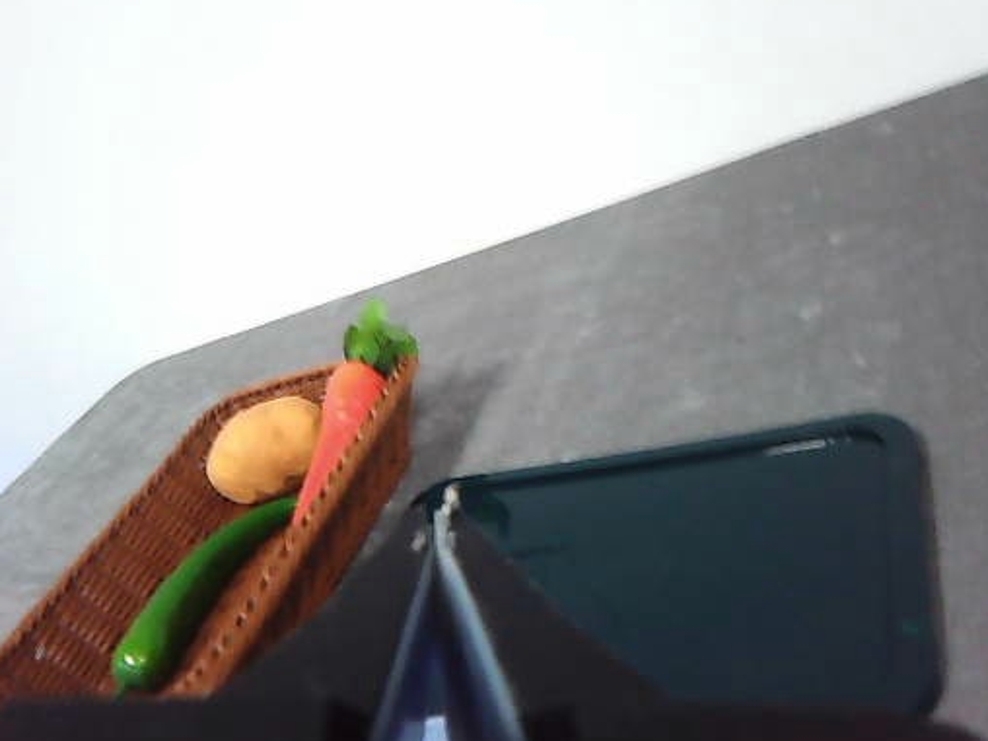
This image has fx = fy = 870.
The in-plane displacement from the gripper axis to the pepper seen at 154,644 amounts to 154mm left and 247mm down.
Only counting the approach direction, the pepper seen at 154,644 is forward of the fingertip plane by 288mm.
